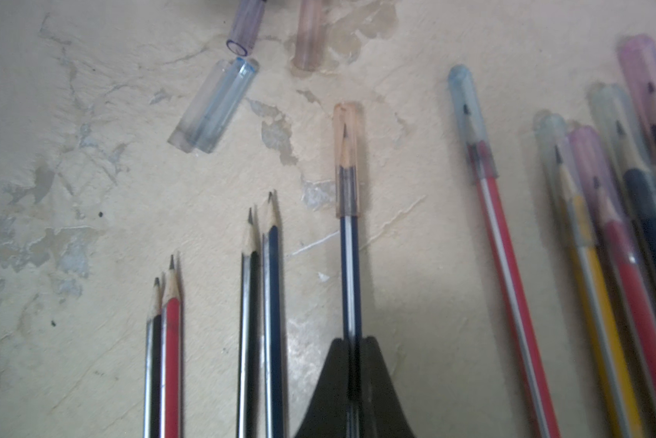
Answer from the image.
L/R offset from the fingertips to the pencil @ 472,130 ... Right: 4.7 cm.
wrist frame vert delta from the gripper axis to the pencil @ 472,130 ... Up: 6.8 cm.
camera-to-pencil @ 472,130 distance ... 10.6 cm.
